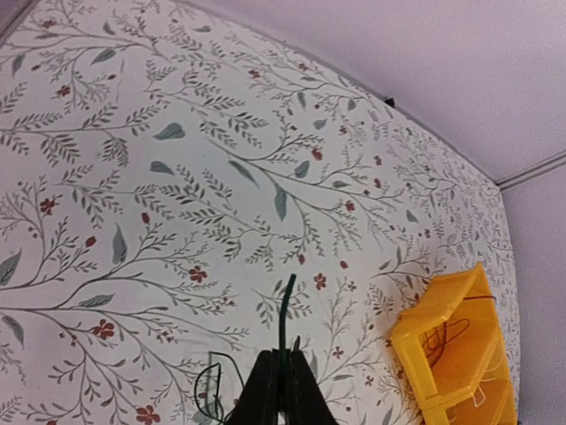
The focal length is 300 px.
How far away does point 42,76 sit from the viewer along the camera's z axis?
0.209 metres

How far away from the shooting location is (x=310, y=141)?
361 mm

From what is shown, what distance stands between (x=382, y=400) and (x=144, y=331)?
280 millimetres

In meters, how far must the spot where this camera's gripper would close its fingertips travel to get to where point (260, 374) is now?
0.021

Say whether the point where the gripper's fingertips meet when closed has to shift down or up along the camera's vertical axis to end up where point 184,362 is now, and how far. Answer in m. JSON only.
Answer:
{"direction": "down", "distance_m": 0.071}

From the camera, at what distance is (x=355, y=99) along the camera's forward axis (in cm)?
44.5

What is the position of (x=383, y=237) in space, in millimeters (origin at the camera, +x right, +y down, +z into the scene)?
(134, 38, 376)

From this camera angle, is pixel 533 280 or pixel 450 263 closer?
pixel 450 263

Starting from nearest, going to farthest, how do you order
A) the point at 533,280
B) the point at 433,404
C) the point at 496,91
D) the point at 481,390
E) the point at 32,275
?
the point at 32,275 → the point at 433,404 → the point at 481,390 → the point at 496,91 → the point at 533,280

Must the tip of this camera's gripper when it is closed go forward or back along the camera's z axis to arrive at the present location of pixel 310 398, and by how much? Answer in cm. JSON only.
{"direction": "back", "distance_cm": 3.0}

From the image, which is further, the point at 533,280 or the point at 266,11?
the point at 533,280

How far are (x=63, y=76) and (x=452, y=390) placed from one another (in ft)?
1.800

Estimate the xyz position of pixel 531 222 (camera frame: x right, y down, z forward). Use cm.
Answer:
(74.3, 4.2, 67.6)

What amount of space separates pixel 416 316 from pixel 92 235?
34.8 cm

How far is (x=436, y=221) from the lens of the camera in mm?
464

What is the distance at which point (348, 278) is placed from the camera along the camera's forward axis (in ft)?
1.064

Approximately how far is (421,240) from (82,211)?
43.2cm

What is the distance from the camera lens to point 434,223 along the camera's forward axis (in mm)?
459

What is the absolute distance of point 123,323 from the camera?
19.8 cm

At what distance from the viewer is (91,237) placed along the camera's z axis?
204 millimetres

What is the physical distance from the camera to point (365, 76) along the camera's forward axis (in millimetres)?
483

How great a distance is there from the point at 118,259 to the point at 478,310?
0.465 metres

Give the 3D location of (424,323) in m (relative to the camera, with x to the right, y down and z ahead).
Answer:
(0.156, 0.125, 0.287)

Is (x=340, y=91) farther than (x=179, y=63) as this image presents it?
Yes

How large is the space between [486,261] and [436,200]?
8.96 inches

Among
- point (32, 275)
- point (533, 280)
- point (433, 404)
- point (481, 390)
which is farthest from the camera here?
point (533, 280)

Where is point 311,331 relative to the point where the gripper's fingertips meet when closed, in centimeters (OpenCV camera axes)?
(3.1, 7.0, 18.6)
